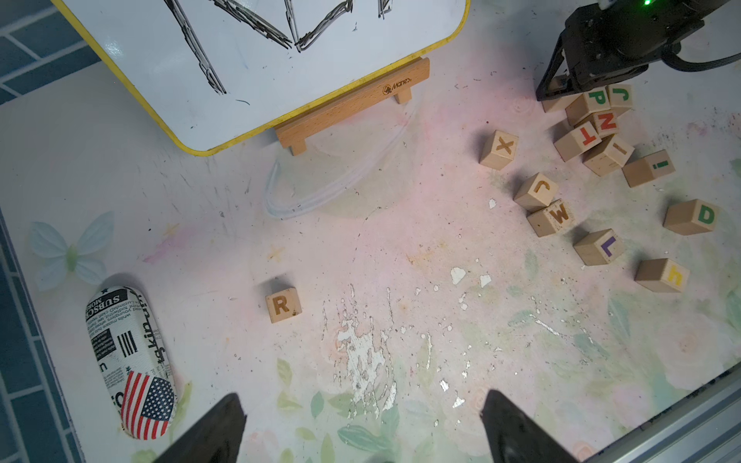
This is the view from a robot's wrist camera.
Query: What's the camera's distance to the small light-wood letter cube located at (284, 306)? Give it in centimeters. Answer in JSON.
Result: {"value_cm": 28.9}
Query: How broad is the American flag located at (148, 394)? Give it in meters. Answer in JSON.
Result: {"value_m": 0.051}
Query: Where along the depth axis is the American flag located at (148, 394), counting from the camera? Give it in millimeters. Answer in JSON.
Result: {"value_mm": 274}
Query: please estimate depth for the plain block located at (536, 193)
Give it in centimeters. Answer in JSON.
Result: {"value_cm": 30.9}
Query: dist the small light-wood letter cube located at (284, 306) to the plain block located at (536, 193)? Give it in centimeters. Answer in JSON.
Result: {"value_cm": 31.9}
